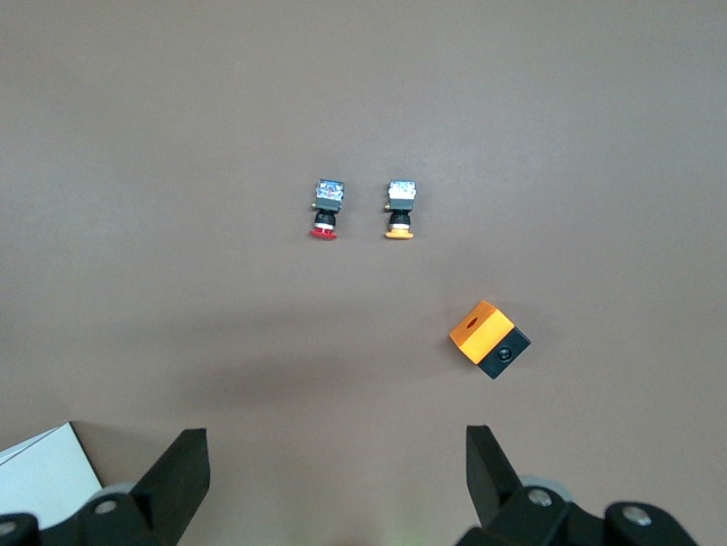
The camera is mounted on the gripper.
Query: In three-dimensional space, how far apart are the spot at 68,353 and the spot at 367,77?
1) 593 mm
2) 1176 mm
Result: 1)
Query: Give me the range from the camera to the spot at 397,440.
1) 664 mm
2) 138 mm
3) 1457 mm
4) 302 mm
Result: 1)
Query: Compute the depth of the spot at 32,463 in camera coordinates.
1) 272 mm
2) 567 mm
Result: 2)
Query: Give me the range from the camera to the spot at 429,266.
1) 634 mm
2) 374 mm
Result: 1)
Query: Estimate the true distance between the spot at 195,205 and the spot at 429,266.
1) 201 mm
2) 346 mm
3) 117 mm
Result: 2)
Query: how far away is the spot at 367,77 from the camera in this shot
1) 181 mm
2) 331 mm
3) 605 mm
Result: 3)
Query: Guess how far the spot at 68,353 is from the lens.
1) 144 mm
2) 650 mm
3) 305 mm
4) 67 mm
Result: 2)
